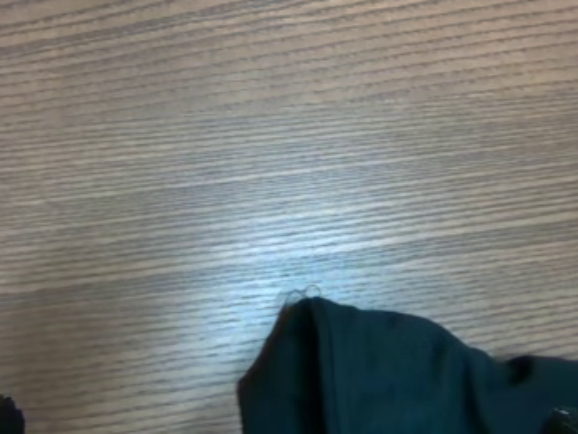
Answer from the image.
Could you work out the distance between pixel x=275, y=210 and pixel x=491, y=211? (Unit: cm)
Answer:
12.0 centimeters
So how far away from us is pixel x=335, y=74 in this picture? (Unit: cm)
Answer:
30.2 centimeters
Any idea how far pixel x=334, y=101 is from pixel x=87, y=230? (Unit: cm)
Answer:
14.5 centimeters
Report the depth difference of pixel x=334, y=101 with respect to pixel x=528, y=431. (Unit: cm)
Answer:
5.4 centimeters
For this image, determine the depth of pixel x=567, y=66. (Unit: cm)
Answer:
33.0 centimeters
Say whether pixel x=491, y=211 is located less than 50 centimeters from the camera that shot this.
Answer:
Yes
